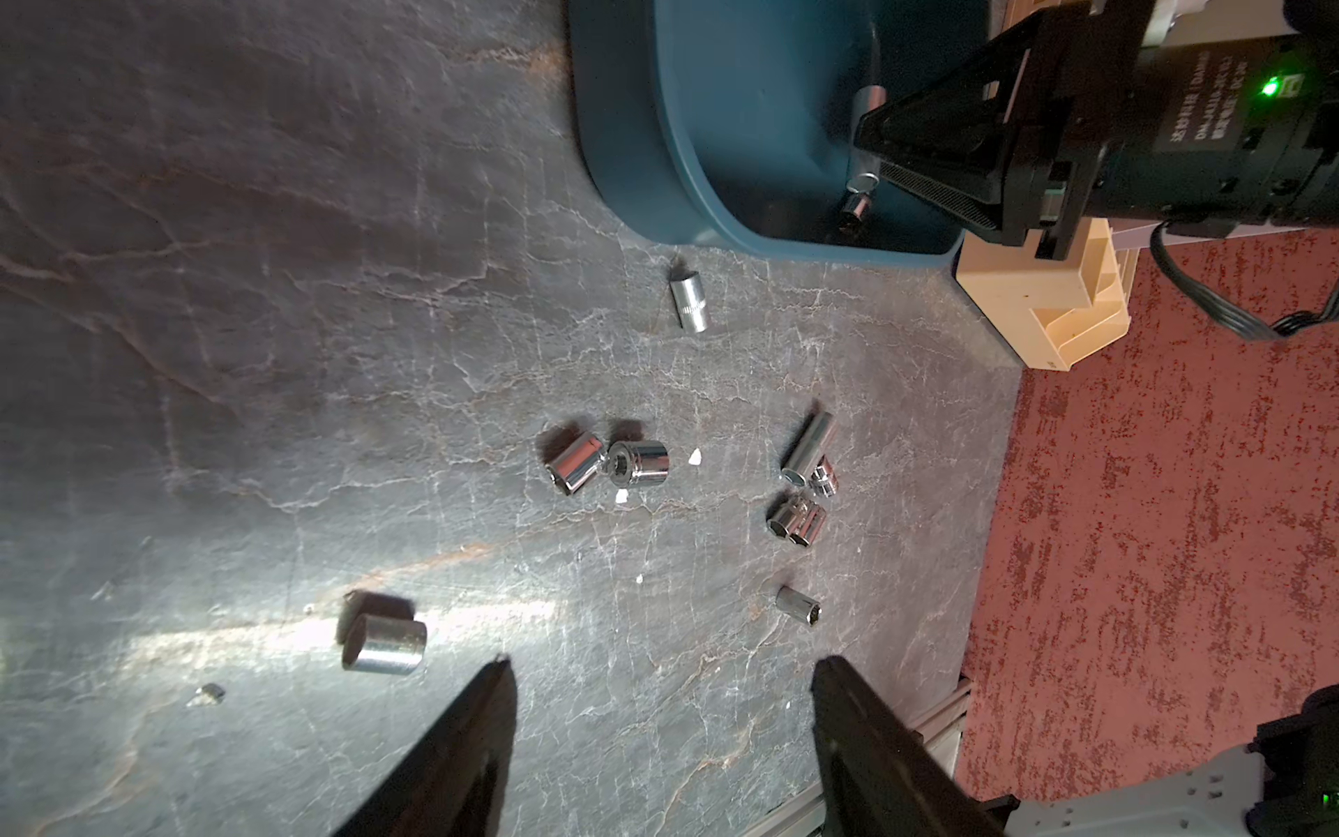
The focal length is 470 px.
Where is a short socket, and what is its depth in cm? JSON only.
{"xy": [579, 463], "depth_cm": 18.3}
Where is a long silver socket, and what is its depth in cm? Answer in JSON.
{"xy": [383, 643], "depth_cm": 14.6}
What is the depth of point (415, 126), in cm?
14.6
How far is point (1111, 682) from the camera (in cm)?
58.9
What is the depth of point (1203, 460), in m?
0.56
